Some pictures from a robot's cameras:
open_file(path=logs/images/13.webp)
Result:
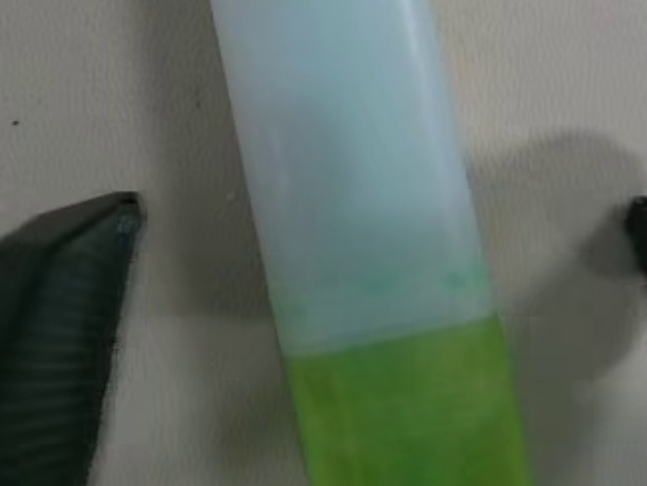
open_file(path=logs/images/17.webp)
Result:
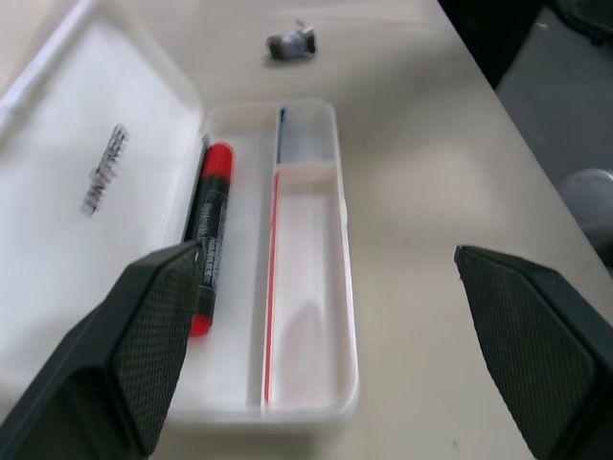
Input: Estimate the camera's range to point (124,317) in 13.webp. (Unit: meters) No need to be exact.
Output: 0.10 meters
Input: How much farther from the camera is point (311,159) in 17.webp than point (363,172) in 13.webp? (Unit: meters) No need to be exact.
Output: 0.13 meters
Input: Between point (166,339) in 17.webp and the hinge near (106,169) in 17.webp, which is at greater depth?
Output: the hinge near (106,169) in 17.webp
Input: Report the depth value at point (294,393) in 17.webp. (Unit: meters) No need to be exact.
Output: 0.15 meters
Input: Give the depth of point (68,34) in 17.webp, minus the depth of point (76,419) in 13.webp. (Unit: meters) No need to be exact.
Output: 0.07 meters
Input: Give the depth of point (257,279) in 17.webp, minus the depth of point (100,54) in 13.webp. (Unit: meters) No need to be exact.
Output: 0.08 meters
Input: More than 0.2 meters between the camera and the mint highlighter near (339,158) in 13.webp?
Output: no
